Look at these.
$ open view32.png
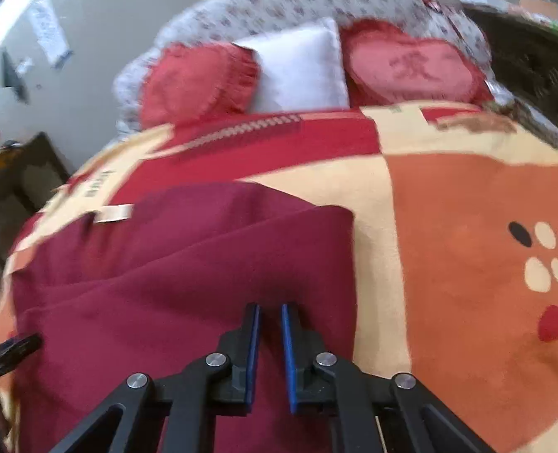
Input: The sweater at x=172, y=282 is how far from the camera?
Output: 5.4 inches.
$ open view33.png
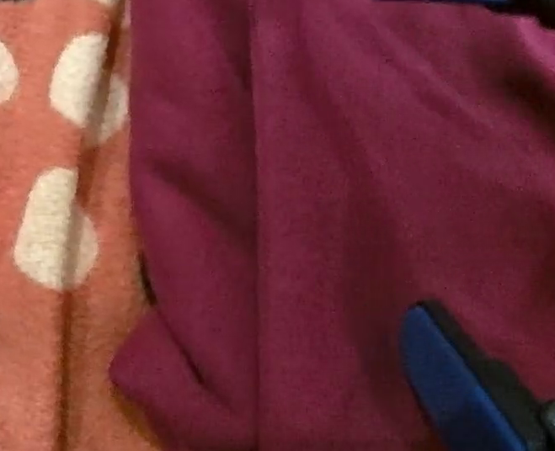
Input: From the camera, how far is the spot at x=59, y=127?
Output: 4.6 inches.
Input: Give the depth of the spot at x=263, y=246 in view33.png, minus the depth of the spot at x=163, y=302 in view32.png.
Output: -1.3 inches.
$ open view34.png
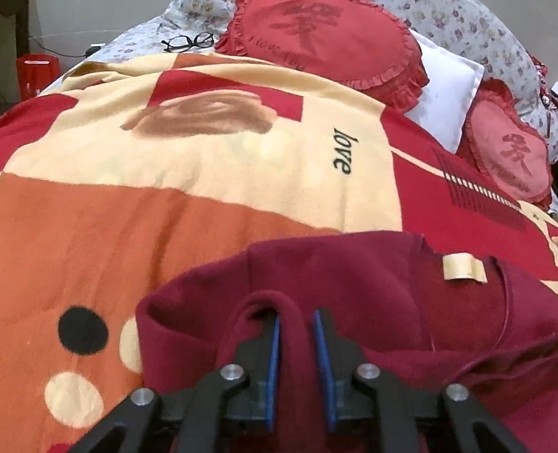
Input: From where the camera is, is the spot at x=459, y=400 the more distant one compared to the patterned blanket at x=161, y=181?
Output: No.
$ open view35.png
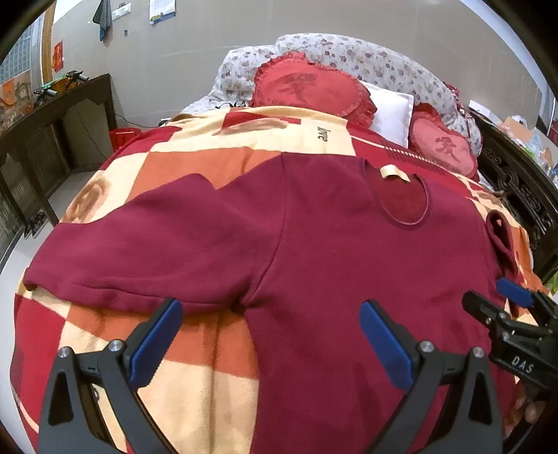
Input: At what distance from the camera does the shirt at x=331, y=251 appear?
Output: 7.9 inches.
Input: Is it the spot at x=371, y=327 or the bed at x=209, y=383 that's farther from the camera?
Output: The bed at x=209, y=383.
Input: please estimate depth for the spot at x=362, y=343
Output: 6.1 inches.
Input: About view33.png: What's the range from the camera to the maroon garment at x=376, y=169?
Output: 5.2 inches.
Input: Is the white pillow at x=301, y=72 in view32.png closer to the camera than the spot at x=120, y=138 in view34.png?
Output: No.
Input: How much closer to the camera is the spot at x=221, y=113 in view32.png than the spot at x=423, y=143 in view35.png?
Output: 4.3 inches.
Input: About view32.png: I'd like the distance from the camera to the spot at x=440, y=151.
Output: 7.5 inches.
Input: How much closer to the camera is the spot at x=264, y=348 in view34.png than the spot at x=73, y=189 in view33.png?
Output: 1.0 inches.
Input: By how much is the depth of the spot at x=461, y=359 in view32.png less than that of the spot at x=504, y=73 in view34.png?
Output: 18.3 inches.
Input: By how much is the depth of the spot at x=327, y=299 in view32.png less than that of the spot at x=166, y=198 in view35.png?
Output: 3.1 inches.
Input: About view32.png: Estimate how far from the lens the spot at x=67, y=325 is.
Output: 6.9 inches.
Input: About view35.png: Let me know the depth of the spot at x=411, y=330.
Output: 6.4 inches.
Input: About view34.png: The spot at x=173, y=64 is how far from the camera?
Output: 12.2 inches.
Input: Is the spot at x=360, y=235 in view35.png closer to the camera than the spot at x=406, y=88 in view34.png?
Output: Yes.
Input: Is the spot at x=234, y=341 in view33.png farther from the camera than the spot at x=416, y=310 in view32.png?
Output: No.
